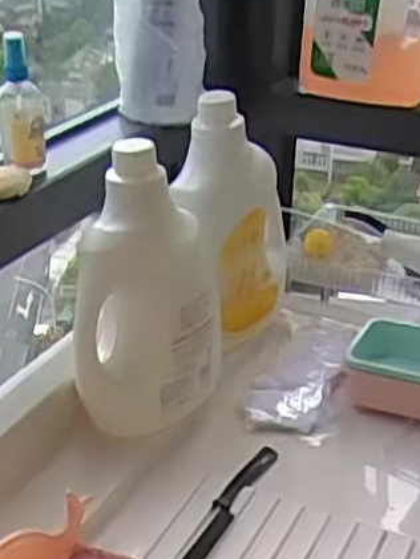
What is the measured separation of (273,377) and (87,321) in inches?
9.61

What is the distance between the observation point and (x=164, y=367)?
0.837 meters

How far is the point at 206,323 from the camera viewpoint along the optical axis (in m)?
0.872

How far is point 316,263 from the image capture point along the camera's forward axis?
108.6 centimetres

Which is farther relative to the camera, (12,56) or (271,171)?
(271,171)

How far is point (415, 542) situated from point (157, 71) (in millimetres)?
569

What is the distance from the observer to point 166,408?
2.784 ft

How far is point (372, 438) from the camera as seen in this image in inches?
34.45

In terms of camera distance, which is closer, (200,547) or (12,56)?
(200,547)

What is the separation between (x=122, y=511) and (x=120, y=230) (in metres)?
0.266

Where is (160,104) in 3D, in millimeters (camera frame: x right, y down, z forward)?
(-57, -199, 987)

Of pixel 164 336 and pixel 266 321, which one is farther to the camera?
pixel 266 321

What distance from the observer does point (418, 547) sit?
0.723 metres

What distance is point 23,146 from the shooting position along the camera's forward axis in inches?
33.15

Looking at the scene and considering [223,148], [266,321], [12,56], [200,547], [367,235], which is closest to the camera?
[200,547]

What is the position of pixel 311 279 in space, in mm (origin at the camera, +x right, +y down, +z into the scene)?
(128, 1, 1090)

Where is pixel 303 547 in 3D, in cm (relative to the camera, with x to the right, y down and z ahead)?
(8.0, 22.9, 72.3)

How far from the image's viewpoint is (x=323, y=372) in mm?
944

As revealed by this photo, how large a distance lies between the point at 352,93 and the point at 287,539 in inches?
21.92

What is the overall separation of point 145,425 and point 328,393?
0.673 feet

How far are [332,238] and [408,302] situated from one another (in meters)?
0.125

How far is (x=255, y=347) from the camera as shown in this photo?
3.211ft

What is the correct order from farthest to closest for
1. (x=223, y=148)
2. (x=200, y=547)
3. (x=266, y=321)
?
(x=266, y=321) → (x=223, y=148) → (x=200, y=547)
